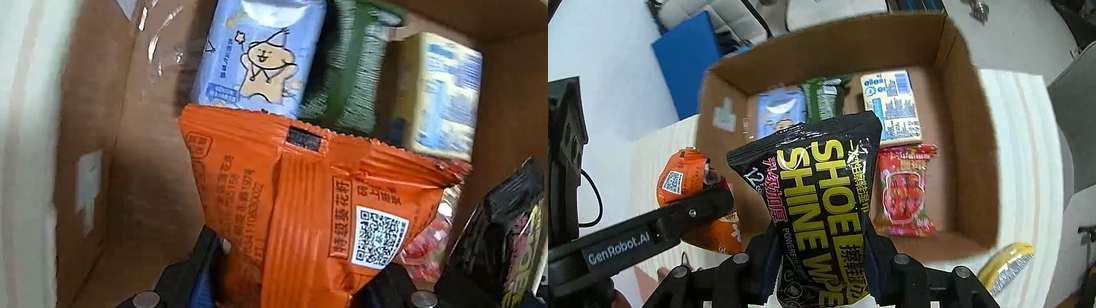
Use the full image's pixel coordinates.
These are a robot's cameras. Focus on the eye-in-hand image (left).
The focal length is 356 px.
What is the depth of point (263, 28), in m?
0.208
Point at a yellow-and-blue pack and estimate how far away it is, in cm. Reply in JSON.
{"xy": [442, 95], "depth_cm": 23.3}
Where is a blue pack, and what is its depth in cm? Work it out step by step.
Pixel: (260, 42)
Opposite edges: (208, 30), (312, 59)
Size in pixels = √((312 − 208)² + (59 − 30)²) = 108 px
Physical size ≈ 6.7 cm
Distance = focal length × physical size / size in pixels = 356 × 6.7 / 108 = 22.1 cm
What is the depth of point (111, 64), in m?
0.177
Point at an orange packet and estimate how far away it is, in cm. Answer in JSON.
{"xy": [309, 239], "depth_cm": 8.2}
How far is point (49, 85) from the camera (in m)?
0.207
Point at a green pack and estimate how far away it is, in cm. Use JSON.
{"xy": [352, 55], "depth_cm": 21.3}
